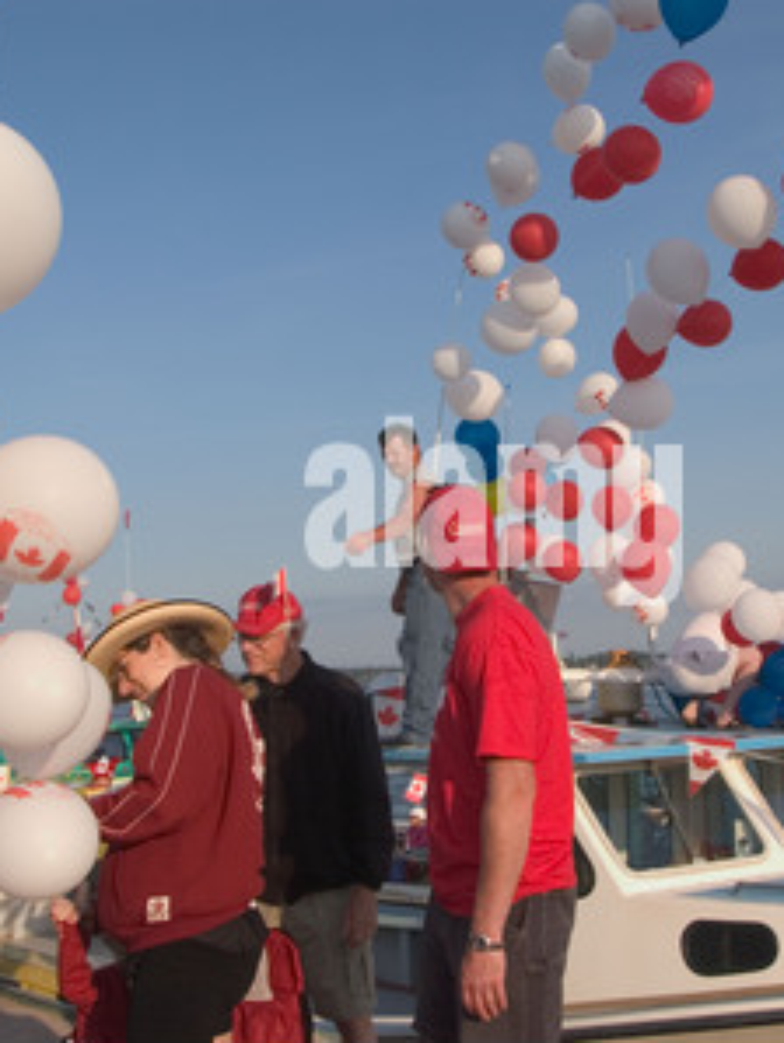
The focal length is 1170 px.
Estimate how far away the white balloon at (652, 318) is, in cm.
642.2
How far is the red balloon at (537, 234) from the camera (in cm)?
695.7
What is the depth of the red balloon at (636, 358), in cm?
663.5
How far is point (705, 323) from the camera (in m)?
6.258
